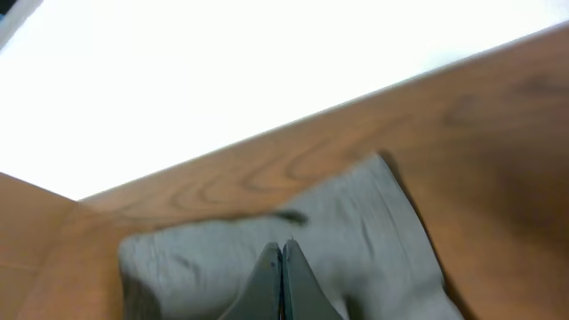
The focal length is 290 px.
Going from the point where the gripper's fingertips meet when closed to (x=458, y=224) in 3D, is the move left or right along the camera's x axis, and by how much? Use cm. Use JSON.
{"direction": "right", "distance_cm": 18.5}

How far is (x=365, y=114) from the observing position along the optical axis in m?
0.441

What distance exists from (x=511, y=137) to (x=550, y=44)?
0.438 ft

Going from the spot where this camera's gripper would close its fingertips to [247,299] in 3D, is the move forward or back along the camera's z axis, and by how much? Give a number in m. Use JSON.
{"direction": "back", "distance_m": 0.035}

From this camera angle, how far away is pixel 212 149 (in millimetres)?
620

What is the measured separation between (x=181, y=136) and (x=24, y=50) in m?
0.269

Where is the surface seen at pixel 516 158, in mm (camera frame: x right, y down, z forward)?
(246, 0, 300)

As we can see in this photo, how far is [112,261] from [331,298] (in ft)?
1.681

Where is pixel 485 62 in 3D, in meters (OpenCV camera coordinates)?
(0.268, -0.126, 0.375)

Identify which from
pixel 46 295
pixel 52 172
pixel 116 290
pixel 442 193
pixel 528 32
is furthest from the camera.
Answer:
pixel 52 172

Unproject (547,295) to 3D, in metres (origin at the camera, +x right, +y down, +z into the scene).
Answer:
(0.221, 0.114, 0.239)

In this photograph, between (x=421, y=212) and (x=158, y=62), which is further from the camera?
(x=158, y=62)

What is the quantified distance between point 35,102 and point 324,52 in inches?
21.22

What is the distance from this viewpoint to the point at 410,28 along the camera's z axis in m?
0.361

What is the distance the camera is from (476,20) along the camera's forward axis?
34.6cm

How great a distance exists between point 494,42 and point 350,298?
1.204ft

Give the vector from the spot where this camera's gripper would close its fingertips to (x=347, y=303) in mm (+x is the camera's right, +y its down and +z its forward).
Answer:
(73, 127, 225)

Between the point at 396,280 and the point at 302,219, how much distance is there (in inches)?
5.74

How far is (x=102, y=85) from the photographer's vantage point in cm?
48.3

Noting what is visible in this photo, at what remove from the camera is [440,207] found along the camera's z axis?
0.317 m

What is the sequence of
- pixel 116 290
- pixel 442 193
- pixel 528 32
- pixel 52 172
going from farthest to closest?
pixel 52 172 > pixel 116 290 > pixel 528 32 > pixel 442 193

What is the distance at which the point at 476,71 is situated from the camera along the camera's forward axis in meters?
0.375

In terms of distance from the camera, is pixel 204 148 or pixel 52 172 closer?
pixel 204 148

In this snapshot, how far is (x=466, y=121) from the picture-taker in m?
0.349

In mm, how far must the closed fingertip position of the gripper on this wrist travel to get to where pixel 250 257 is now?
351

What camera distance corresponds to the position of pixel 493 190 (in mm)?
297

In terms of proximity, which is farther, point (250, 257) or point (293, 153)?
point (293, 153)
